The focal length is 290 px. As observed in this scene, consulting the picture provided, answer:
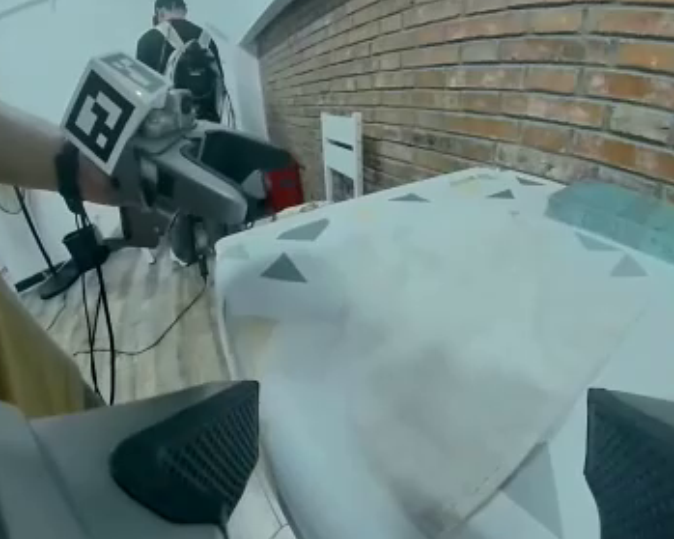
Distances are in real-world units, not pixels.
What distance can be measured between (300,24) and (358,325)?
1.699 metres

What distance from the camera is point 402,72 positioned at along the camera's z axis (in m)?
0.757

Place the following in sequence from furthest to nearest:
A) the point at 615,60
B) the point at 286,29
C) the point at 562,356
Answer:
1. the point at 286,29
2. the point at 615,60
3. the point at 562,356

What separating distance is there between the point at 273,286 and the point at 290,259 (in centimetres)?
5.4

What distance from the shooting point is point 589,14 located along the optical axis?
0.848 ft

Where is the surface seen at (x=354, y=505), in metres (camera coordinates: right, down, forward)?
(0.002, 0.124, 0.134)

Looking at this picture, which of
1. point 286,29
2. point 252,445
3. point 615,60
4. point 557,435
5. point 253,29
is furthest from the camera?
point 253,29

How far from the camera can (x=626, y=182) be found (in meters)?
0.326

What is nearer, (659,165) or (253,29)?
(659,165)

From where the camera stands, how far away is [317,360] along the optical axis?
225 mm

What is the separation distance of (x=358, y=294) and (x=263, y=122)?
255.9 centimetres

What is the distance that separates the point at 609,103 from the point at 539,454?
55.3 cm

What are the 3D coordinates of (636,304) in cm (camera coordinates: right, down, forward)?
(28.0, 4.1, 18.3)

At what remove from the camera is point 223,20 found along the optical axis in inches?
75.00

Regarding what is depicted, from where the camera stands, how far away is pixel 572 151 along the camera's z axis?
40.1cm

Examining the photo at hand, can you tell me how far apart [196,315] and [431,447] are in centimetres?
156.6

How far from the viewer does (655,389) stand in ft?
0.388

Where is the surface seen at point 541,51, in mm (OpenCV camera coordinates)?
(367, -427, 372)

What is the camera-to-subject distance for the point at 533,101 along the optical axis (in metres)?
0.435

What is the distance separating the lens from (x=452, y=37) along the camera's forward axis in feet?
1.792

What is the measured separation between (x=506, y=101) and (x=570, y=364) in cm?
58.2

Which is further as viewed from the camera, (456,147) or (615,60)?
(456,147)
